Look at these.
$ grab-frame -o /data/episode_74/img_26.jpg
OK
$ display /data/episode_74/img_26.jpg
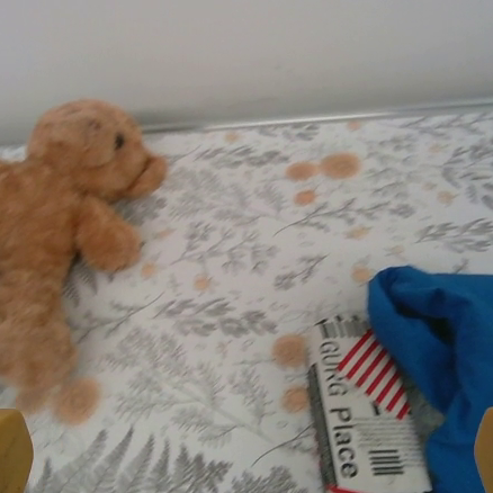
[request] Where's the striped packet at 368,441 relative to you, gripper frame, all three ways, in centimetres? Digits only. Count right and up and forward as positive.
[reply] +7.1, -13.9, +12.5
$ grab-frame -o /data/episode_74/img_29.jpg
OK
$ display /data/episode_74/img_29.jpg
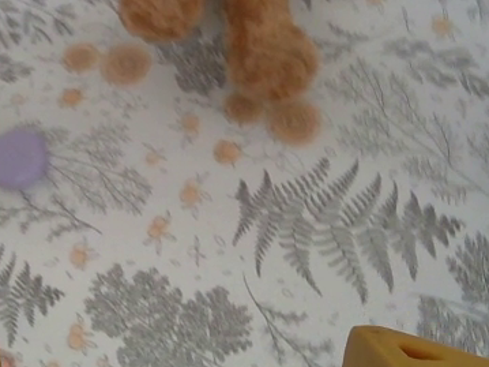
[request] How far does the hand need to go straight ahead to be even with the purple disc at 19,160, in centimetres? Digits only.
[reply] 30.5
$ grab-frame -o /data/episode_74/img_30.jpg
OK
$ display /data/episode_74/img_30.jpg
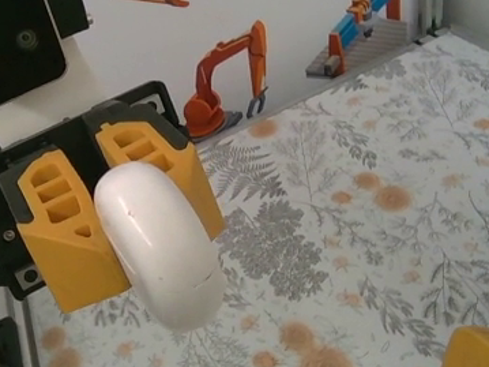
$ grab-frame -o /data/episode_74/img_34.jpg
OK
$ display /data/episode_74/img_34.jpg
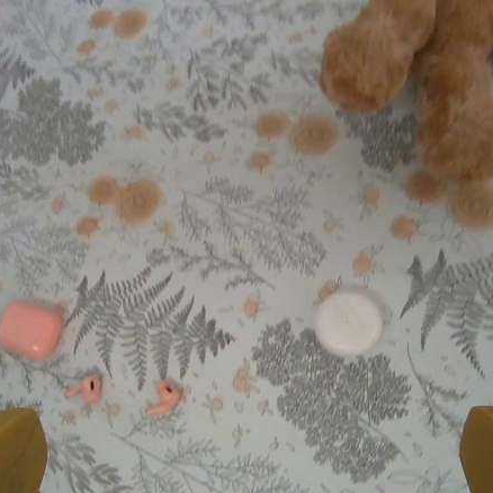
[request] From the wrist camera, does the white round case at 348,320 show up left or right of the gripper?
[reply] right
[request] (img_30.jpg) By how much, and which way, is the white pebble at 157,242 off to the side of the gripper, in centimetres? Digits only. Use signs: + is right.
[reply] -0.3
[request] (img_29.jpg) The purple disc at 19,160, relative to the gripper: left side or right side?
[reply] left
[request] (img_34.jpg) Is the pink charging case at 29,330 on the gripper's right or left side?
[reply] left
